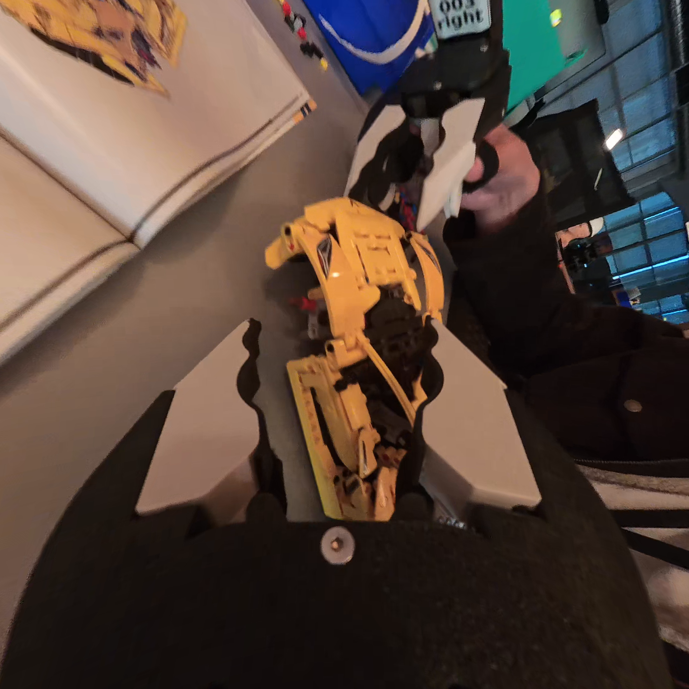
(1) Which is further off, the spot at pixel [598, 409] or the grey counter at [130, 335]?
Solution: spot at pixel [598, 409]
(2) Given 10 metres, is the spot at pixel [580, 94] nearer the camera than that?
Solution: Yes.
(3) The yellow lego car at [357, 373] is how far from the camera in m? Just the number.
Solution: 0.161
